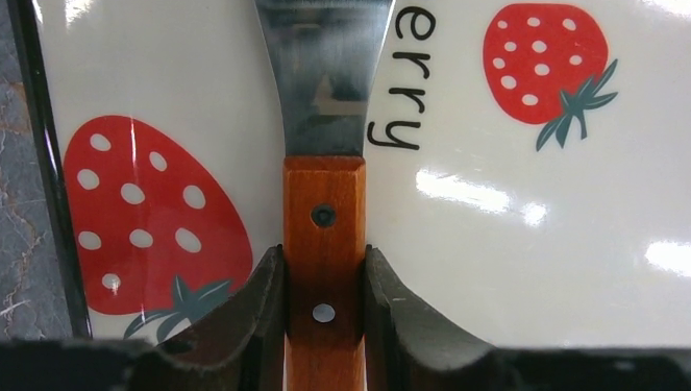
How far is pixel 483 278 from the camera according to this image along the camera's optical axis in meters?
0.154

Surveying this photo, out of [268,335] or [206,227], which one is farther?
[206,227]

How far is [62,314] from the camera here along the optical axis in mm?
169

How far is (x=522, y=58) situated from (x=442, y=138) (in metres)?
0.031

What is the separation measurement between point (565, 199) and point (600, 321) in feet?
0.166

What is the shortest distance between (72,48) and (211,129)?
0.045 meters

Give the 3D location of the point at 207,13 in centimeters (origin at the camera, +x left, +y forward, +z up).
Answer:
(3.8, 12.4, 5.0)

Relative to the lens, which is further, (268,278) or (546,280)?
(546,280)

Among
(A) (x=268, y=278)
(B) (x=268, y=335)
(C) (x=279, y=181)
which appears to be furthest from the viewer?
(C) (x=279, y=181)

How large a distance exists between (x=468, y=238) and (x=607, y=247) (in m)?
0.045

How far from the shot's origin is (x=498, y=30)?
0.124 metres

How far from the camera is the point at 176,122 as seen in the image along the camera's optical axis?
136 millimetres

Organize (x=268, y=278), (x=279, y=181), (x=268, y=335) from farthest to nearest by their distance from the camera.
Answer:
(x=279, y=181), (x=268, y=278), (x=268, y=335)

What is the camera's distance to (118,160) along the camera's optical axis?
13.9 cm

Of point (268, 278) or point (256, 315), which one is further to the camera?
point (268, 278)

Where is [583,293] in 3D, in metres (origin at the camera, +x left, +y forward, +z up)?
(-0.081, 0.155, -0.034)

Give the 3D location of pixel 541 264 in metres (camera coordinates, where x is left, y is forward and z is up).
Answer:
(-0.065, 0.151, -0.023)

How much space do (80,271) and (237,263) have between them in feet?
0.164

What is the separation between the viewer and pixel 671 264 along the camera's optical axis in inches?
5.89

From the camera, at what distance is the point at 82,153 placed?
0.452ft

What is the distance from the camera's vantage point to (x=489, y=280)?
154mm

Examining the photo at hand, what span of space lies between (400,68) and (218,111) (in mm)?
55

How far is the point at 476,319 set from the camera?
0.525ft
